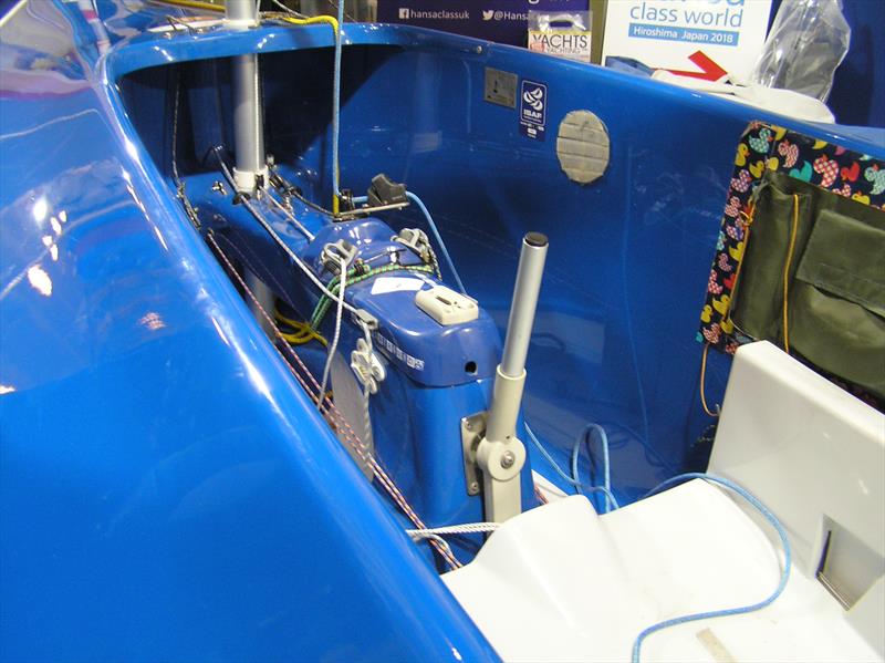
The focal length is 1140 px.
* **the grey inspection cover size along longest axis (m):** 0.13
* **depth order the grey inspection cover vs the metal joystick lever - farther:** grey inspection cover
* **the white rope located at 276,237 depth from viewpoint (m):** 2.07
